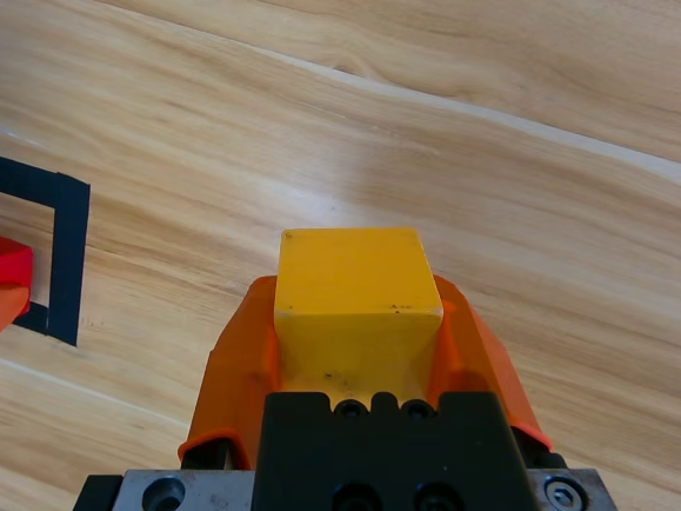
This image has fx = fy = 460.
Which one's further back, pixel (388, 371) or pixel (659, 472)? pixel (659, 472)
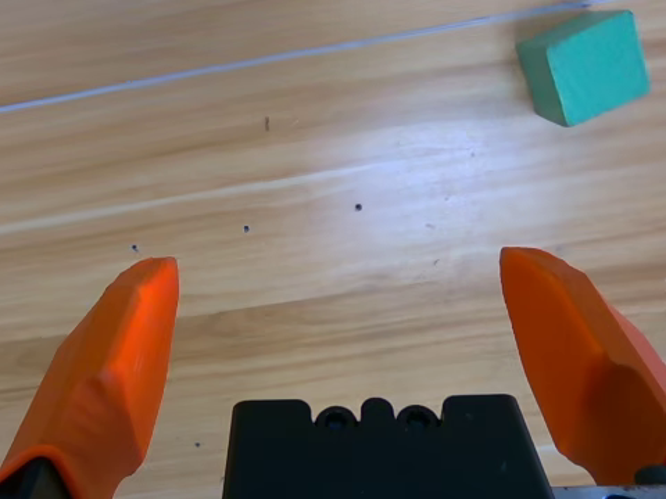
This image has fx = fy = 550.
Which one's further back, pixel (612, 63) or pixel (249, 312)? pixel (249, 312)
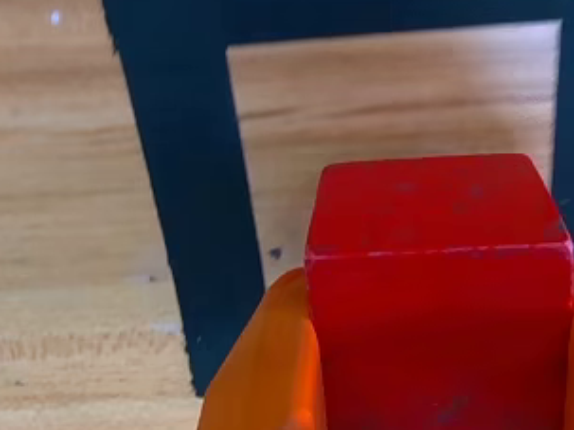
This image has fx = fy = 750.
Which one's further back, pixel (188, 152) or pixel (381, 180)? pixel (188, 152)
